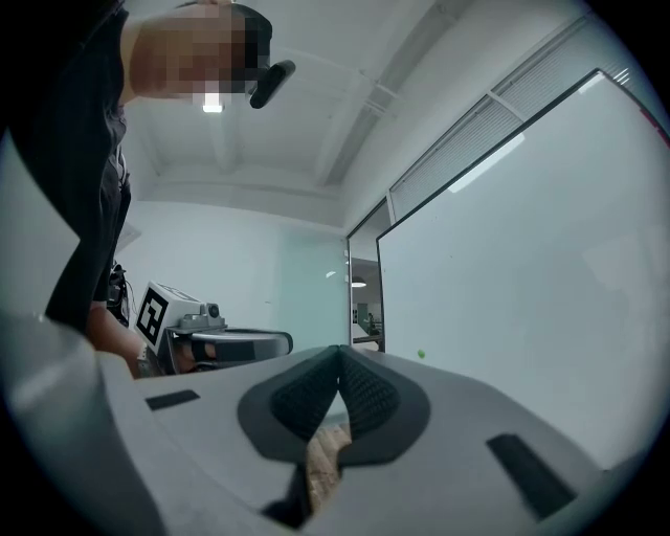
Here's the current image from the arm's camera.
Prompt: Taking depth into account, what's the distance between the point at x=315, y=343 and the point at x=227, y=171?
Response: Approximately 278.5 centimeters.

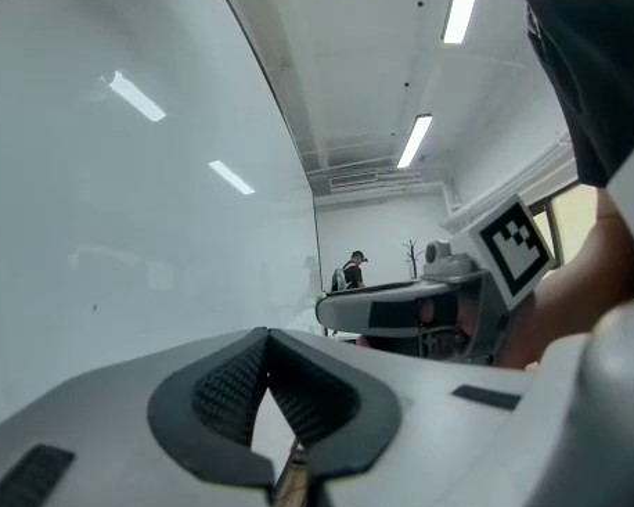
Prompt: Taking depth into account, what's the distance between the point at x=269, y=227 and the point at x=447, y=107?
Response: Approximately 376.4 centimeters.

